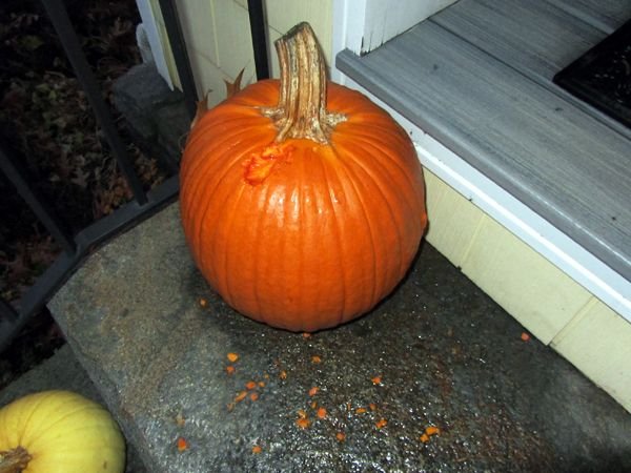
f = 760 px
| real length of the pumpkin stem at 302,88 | 13.8cm |
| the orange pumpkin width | 30.5cm |
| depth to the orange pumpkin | 91.9cm |
